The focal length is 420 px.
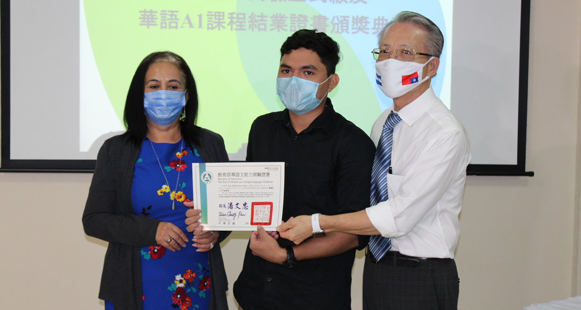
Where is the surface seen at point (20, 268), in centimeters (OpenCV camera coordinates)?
(-197, 83, 303)

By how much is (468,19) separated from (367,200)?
2168 millimetres

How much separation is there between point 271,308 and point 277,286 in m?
0.09

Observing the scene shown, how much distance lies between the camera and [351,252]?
5.84 feet

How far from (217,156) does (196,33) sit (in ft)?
4.44

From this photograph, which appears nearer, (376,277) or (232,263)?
(376,277)

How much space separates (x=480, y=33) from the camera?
314 centimetres

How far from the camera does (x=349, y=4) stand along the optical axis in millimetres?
2992

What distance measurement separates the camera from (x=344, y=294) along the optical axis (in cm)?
172

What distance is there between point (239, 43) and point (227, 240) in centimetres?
145

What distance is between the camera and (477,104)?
316 centimetres

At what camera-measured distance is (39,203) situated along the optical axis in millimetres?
3018

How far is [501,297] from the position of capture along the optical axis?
333 cm

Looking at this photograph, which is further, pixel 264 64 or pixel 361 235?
pixel 264 64

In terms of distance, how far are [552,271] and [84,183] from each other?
3.68 m

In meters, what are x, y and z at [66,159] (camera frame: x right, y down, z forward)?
(-1.59, 0.03, 2.96)

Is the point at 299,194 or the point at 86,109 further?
the point at 86,109

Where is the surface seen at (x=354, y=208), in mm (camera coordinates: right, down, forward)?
(246, 206, 1606)

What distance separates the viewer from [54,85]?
9.63 feet

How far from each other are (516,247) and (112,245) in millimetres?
2983

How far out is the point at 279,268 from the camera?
1.69 m
